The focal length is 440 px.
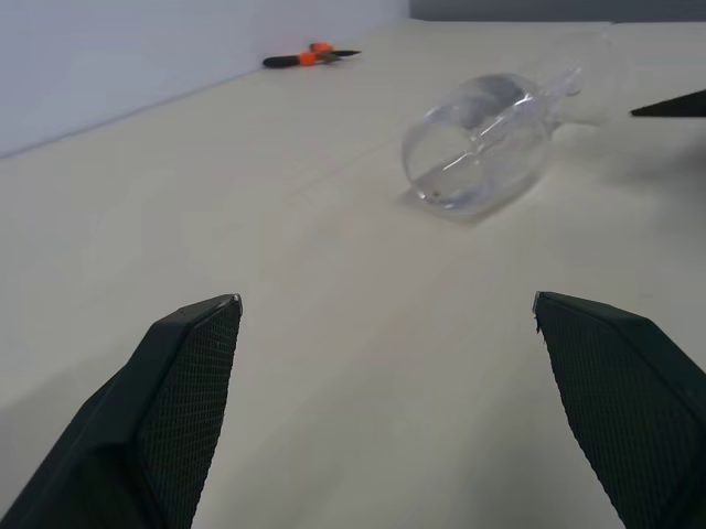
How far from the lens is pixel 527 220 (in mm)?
266

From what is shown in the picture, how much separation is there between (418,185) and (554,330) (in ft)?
0.703

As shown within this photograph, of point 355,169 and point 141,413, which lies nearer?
point 141,413

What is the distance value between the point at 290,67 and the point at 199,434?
72.5 centimetres

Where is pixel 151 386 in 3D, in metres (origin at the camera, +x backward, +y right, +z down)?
(-0.062, -0.029, 0.017)

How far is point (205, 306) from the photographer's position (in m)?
0.088

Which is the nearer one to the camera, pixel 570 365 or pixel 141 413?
pixel 141 413

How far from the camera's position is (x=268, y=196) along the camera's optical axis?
0.336 meters

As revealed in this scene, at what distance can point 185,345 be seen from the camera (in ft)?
0.233

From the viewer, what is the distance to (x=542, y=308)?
0.099m

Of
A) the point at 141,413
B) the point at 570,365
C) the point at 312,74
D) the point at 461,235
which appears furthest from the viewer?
the point at 312,74

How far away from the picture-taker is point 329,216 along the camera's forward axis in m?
0.299

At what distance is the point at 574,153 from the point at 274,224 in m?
0.228

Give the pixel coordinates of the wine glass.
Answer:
(480, 154)

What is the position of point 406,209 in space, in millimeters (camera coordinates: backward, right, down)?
(-292, 34, -38)

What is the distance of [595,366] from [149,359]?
0.251 ft

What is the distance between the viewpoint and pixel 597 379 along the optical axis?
0.078 m

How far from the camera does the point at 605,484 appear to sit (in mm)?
76
